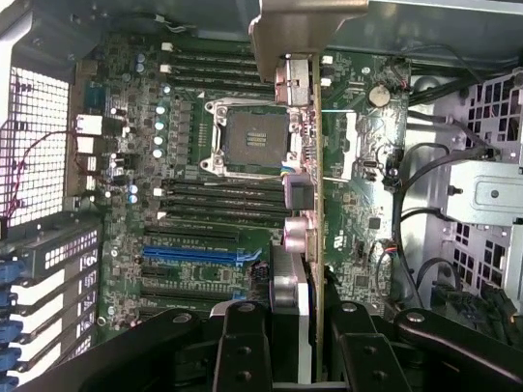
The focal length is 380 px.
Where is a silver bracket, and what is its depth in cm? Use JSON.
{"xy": [495, 194], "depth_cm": 28.8}
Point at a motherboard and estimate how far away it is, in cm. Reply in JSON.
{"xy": [190, 165], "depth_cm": 36.5}
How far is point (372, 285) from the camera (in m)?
0.371
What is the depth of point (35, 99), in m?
0.279
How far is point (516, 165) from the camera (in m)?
0.287
